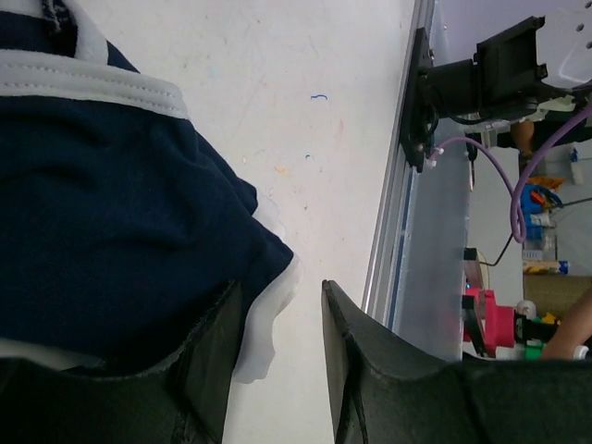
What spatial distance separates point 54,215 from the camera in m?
0.080

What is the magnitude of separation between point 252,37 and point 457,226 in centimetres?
67.5

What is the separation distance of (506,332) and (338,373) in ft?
3.350

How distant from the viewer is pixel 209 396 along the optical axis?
0.091 m

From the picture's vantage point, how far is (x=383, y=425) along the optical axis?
0.183ft

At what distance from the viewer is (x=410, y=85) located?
0.419 metres

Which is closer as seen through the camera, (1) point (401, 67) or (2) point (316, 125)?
(2) point (316, 125)

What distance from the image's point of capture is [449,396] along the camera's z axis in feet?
0.119

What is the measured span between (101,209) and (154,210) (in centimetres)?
1.5

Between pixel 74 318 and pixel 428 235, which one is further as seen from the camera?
pixel 428 235

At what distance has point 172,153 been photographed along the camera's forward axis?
10.0cm

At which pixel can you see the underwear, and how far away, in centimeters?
[101, 203], 8.8 centimeters

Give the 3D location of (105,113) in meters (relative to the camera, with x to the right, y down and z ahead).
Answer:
(-0.048, -0.027, 0.087)

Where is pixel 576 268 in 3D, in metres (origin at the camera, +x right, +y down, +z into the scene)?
(1.696, 0.270, 2.199)

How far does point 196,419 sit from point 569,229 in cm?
289.6

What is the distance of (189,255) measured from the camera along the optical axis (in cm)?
11.5

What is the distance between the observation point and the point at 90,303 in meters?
0.091

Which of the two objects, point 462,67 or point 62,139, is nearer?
point 62,139
